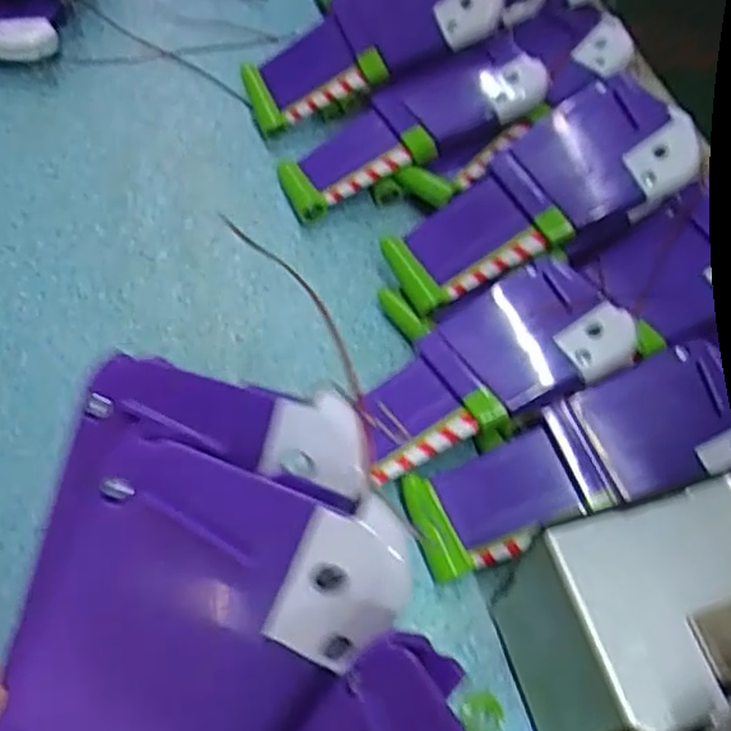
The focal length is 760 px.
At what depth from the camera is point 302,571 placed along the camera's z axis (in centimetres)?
11.7

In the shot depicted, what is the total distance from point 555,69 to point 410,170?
8.4 cm

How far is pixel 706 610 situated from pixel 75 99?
1.182 ft

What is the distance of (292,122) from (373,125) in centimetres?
4.1

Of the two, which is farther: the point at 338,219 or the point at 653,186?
the point at 338,219

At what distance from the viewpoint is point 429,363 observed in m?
0.282

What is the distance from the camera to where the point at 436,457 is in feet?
0.866

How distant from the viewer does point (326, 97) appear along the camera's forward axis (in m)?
0.359

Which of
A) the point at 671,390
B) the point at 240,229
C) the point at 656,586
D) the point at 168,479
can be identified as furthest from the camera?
the point at 240,229

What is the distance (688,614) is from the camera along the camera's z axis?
175mm

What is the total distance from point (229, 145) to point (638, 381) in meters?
0.220

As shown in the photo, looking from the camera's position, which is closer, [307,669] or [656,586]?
[307,669]

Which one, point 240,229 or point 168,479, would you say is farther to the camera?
point 240,229

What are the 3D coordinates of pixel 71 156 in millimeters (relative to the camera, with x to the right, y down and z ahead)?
(-139, -99, 358)

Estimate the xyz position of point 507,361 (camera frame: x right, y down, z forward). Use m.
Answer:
(0.051, -0.002, 0.270)

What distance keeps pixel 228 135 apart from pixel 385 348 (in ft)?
0.460

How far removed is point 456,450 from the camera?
26.4 centimetres

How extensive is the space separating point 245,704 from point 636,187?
244mm

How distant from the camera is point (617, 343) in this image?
10.45 inches

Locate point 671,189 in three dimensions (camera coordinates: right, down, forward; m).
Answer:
(0.118, -0.068, 0.290)

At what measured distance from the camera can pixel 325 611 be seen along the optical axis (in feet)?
0.392

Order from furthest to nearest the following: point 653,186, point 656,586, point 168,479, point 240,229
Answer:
point 240,229, point 653,186, point 656,586, point 168,479

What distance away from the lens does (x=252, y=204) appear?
34.4cm
